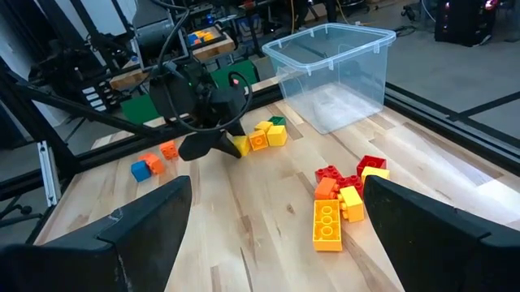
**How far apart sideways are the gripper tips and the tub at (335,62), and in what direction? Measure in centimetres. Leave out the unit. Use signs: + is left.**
-11.2

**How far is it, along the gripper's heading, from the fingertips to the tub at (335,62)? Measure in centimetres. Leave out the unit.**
35.0

